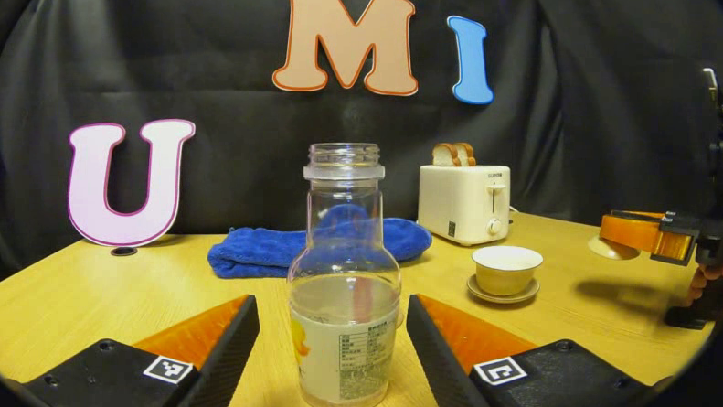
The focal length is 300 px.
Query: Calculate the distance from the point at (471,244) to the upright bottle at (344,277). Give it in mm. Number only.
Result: 430
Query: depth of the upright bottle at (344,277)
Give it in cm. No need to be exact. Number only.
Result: 13
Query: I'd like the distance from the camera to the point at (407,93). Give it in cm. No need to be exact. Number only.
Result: 61
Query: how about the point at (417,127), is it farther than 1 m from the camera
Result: No.
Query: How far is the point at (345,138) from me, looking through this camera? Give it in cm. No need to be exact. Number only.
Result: 60
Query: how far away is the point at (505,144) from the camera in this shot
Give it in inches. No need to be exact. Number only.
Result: 28
